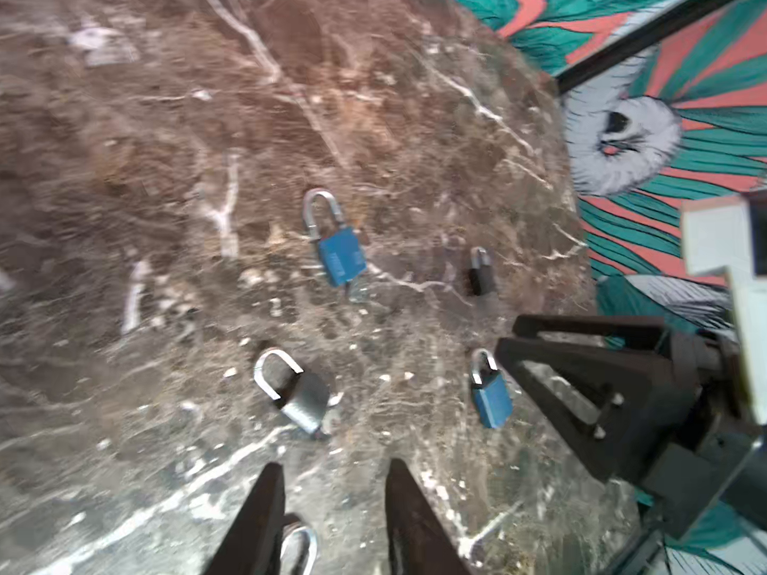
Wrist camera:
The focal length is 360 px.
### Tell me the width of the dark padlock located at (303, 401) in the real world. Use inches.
Around 1.2 inches across.

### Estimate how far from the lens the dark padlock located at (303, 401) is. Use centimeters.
Depth: 23.6 centimeters.

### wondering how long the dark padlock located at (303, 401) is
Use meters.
0.058 meters end to end.

